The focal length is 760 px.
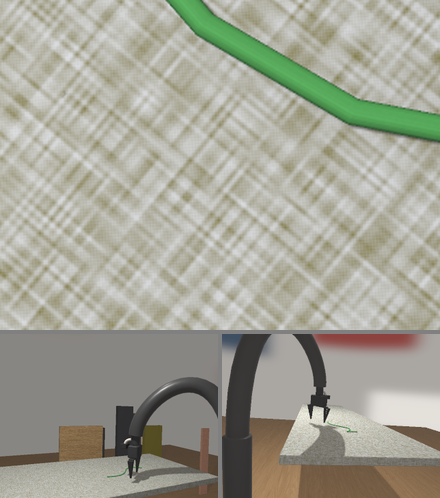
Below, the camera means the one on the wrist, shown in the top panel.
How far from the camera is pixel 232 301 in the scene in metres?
0.15

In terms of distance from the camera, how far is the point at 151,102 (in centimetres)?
15.1

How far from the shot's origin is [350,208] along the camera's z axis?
14.9 centimetres

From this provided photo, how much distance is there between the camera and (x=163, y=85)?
0.498ft

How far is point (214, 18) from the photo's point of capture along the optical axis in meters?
0.15

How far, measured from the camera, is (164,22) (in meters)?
0.15

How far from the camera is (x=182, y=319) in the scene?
0.15 metres
